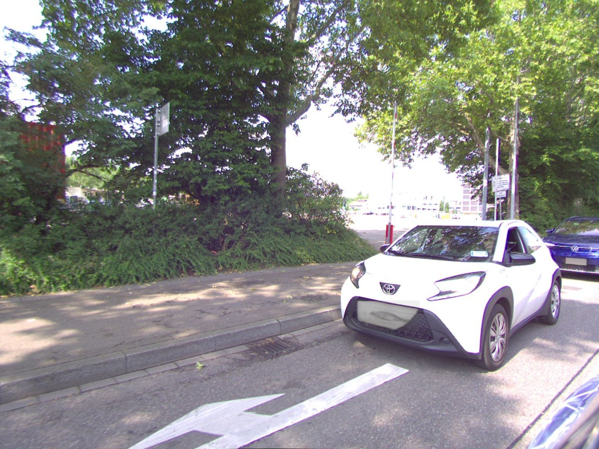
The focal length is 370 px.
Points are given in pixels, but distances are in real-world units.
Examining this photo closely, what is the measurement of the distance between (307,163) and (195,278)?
549 cm

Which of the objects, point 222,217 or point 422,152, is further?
point 422,152

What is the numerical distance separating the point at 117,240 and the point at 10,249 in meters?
1.64

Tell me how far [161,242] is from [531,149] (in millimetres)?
25529

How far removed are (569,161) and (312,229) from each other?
2289cm

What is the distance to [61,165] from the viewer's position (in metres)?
6.57

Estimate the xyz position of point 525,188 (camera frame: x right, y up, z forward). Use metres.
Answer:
(13.73, 2.12, 23.69)

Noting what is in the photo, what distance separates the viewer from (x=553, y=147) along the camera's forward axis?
24175 mm

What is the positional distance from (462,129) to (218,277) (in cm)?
2268

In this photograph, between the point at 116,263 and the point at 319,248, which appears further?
the point at 319,248

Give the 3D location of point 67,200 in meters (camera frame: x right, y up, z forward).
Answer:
(-4.49, 0.45, 6.91)

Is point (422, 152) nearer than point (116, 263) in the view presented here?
No

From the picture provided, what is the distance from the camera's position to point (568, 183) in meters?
27.2

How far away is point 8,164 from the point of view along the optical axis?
5.99m

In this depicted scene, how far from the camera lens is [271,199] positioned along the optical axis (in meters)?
10.0

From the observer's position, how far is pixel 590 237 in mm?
9772

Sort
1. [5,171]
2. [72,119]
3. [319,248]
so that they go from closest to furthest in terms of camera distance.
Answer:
[5,171] < [72,119] < [319,248]

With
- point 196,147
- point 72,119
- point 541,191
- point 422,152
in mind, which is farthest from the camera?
point 422,152

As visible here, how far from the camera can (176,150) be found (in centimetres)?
986

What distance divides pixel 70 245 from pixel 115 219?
0.94 meters

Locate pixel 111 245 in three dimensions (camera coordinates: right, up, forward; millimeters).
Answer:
(-3341, -365, 6383)

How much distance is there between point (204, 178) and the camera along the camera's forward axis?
26.8 feet

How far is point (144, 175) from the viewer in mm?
7084
